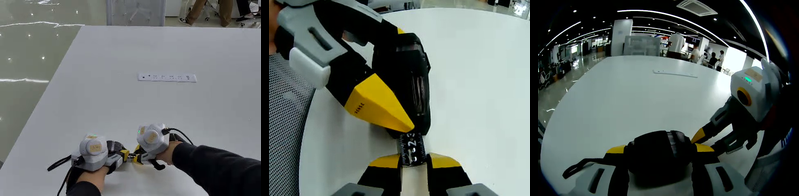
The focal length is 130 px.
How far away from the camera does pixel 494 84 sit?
15.8 cm

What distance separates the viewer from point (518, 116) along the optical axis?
122mm

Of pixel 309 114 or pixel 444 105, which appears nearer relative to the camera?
pixel 444 105

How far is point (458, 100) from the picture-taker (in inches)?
6.10

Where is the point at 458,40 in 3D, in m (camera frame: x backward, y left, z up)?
(-0.230, -0.118, 0.116)

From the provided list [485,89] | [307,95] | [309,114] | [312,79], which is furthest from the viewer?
[307,95]

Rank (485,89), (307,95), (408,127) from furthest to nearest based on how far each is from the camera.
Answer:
1. (307,95)
2. (485,89)
3. (408,127)

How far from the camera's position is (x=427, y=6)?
88.76 inches

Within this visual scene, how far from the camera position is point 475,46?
0.21 m

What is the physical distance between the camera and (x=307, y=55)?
0.211 ft

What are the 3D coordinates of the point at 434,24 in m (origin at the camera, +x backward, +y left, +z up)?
(-0.284, -0.084, 0.182)

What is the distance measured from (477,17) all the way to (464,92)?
325 millimetres

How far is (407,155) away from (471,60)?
0.594ft

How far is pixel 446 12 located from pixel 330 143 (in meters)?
0.44

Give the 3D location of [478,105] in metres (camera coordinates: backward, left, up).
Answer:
(-0.145, -0.099, -0.010)

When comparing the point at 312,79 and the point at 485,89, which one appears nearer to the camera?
the point at 312,79

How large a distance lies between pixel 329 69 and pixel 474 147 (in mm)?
148

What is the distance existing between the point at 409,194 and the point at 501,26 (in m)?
0.47

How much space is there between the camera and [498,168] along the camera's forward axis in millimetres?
96

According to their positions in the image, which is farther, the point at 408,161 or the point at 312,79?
the point at 408,161

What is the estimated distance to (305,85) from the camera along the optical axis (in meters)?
0.20

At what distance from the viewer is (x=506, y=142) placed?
0.360ft

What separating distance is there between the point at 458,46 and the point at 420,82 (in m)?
0.18
